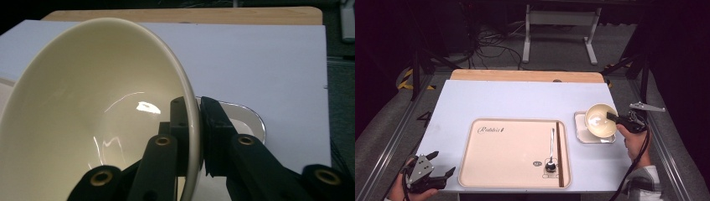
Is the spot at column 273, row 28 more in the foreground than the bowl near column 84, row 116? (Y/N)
N

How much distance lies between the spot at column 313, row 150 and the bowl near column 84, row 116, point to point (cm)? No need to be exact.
~21 cm

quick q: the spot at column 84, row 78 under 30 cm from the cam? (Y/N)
Y

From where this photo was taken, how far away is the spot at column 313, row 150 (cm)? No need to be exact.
~17 cm

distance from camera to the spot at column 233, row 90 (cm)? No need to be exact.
~23 cm

